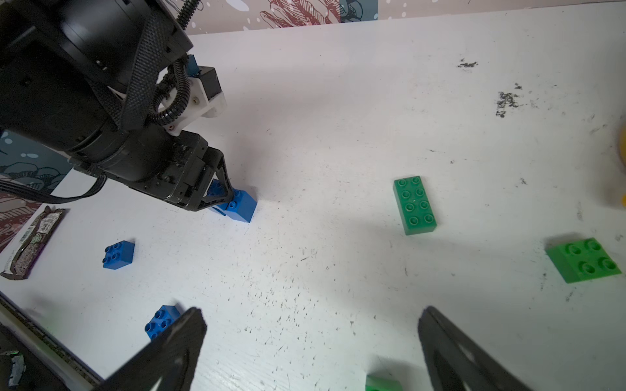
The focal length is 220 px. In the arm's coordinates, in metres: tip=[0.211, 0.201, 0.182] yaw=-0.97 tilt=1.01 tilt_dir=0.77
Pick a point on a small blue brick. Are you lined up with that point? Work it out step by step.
Small blue brick: at (118, 253)
Going straight down, the gripper lands at: (354, 326)
Error right in the picture ≈ -0.345 m
Error up in the picture ≈ 0.089 m
Picture right, in the arm's axes = (cos(yaw), sin(yaw)) = (cos(-0.97), sin(-0.97)) = (0.565, -0.825)
Picture up, in the arm's axes = (-sin(yaw), cos(yaw)) = (0.825, 0.565)
Move = error right × picture right + error up × picture up = -0.345 × (0.565, -0.825) + 0.089 × (0.825, 0.565) = (-0.121, 0.335) m
Target = tip + move = (0.211, 0.201) + (-0.121, 0.335) = (0.090, 0.536) m
Distance to move = √((-0.121)² + 0.335²) = 0.356 m
Lined up (within 0.02 m)? 0.356 ≥ 0.02, so no
